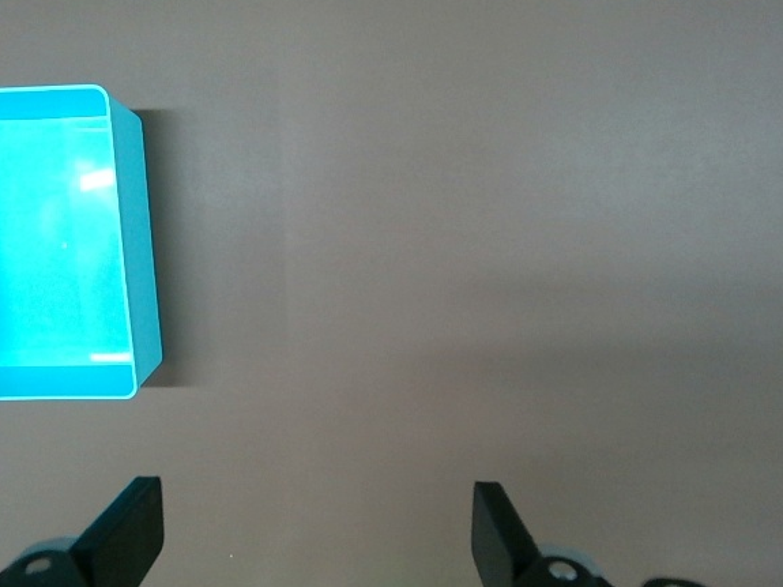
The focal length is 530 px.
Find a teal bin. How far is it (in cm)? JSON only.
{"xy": [34, 289], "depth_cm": 64.8}
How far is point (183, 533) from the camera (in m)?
0.705
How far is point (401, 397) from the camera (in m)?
0.662
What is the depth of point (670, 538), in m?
0.689
